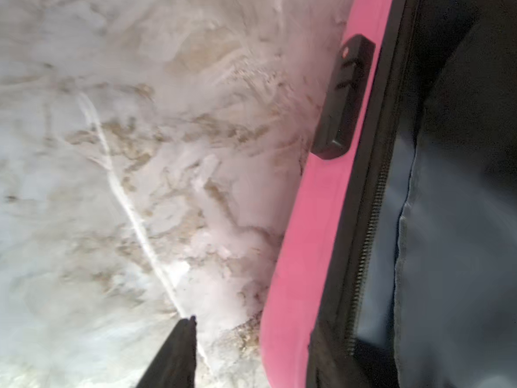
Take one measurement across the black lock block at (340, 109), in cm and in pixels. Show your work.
Actual span: about 7.9 cm
Edges: (327, 159), (361, 35)
Span in pixels = sqrt((361 - 327)^2 + (159 - 35)^2) = 129 px
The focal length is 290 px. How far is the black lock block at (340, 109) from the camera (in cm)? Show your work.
Depth = focal length * actual span / span in pixels = 290 * 7.9 / 129 = 17.8 cm
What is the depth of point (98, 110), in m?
0.20
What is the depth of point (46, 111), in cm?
19.1
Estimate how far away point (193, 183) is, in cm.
22.7
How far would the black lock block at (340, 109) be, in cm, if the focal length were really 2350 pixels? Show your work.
Depth = focal length * actual span / span in pixels = 2350 * 7.9 / 129 = 143.9 cm
